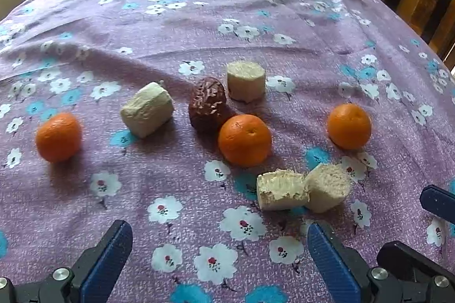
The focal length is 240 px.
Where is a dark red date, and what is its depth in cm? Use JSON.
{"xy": [207, 102], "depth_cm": 15.7}
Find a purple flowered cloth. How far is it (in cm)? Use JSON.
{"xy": [182, 31], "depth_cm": 24.9}
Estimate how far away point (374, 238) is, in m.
0.137
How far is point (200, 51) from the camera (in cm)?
22.7
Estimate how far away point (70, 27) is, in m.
0.255
